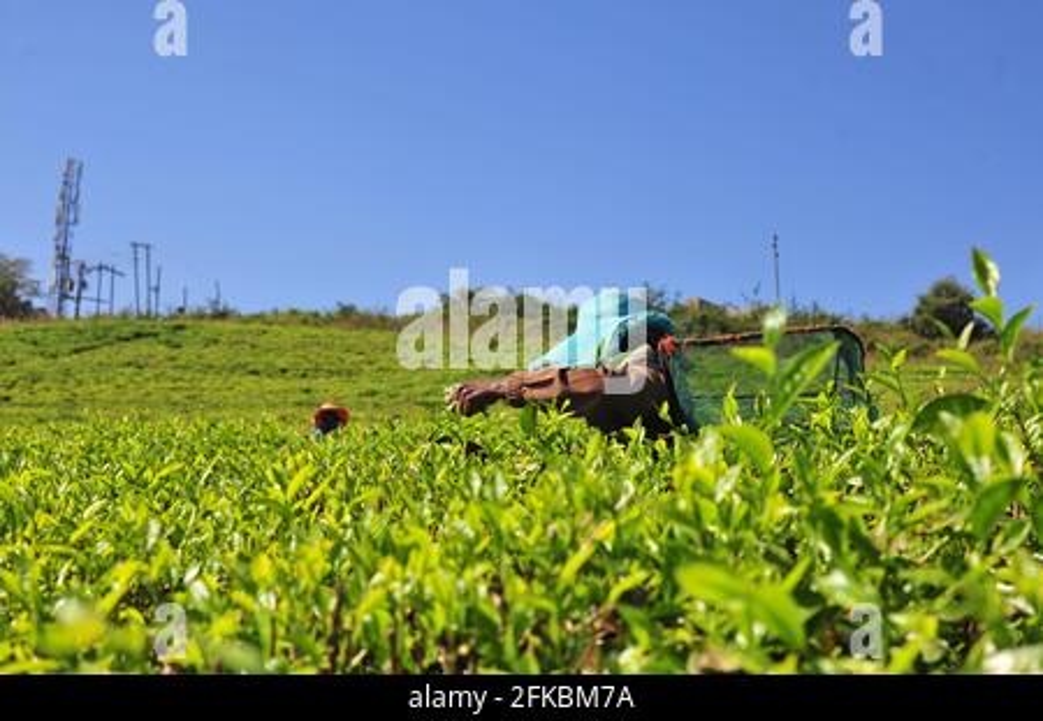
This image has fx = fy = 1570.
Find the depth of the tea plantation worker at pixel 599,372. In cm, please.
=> About 489.0 cm.
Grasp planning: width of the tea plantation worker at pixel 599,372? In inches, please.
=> About 16.9 in.
